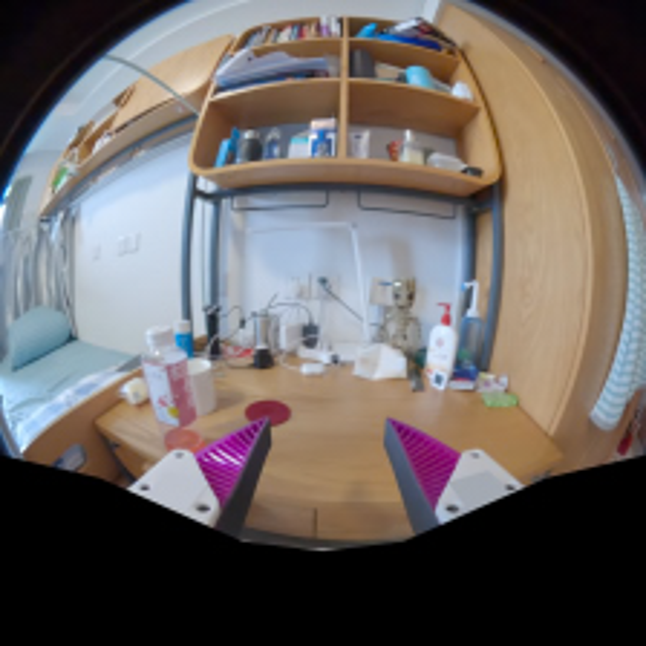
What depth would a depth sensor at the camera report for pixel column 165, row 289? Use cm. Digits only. 85.5
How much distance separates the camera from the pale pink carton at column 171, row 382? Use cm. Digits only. 26.1
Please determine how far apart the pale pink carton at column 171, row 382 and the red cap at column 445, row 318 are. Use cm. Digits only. 57.9
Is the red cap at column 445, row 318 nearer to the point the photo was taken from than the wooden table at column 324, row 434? Nope
